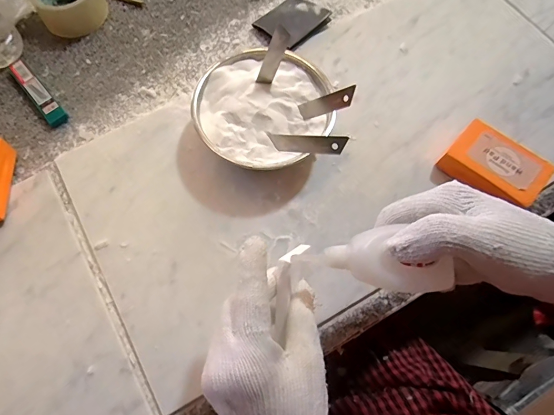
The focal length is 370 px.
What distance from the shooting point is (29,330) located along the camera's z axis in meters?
0.34

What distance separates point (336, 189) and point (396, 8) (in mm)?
292

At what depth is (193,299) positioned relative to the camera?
362 mm

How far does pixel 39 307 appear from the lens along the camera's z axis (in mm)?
345

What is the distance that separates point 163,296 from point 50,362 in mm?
120

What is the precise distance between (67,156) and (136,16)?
0.23 meters

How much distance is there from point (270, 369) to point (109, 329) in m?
0.20

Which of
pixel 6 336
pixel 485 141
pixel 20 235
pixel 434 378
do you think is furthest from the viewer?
pixel 434 378

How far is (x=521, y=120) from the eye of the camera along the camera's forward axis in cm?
45.2

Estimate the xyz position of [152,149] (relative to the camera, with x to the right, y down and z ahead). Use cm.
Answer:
(-14.4, -6.6, 41.1)

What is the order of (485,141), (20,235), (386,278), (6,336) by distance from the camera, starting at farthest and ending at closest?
(485,141) → (20,235) → (6,336) → (386,278)

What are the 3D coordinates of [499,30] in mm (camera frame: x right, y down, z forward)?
(284, -229, 506)

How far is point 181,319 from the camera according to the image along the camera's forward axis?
1.159 feet

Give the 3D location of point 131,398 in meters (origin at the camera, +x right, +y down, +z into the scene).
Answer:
(-0.134, 0.176, 0.326)

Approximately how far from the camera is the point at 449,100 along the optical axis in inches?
17.99

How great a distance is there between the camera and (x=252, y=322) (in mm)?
233

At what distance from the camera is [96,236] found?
37.5 centimetres

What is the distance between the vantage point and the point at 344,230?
39.7cm

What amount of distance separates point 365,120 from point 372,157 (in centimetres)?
4.9

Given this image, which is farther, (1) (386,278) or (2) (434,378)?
(2) (434,378)

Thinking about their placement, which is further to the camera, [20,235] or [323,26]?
[323,26]

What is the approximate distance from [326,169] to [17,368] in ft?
1.21
